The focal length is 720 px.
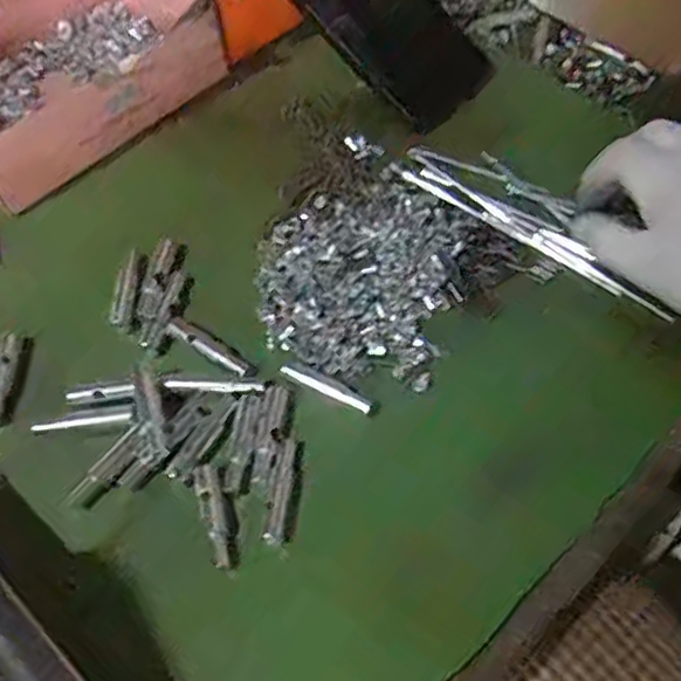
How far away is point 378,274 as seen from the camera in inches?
16.06

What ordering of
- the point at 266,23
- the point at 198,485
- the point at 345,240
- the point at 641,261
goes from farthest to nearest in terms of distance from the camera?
1. the point at 266,23
2. the point at 345,240
3. the point at 641,261
4. the point at 198,485

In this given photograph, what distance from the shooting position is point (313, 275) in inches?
16.06

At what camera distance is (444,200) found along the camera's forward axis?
0.433m

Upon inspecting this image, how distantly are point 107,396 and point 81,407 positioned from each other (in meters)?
0.014

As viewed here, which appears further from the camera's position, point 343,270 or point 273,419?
point 343,270

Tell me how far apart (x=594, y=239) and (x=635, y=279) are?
1.22 inches

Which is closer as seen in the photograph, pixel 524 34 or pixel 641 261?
pixel 641 261

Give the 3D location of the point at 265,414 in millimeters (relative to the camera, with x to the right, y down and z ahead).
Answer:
(-38, 38, 361)

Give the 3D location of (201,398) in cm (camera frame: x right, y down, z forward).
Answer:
(-7.1, 3.0, 36.7)

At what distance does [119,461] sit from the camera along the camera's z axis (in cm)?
34.9

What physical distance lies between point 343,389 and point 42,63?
0.325 meters

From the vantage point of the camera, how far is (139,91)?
1.428ft

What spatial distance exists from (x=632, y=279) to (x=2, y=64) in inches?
16.79

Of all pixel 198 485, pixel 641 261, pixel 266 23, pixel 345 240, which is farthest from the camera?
pixel 266 23

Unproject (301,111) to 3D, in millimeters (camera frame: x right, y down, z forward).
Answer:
(-25, -142, 461)

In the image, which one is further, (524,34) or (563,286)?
(524,34)

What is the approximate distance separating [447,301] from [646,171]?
0.119m

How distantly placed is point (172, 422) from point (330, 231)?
0.481 feet

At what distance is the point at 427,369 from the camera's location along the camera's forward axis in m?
0.380

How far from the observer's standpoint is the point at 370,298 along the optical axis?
0.401 m

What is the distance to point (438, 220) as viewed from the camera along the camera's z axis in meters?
0.422

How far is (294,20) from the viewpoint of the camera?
0.460 metres
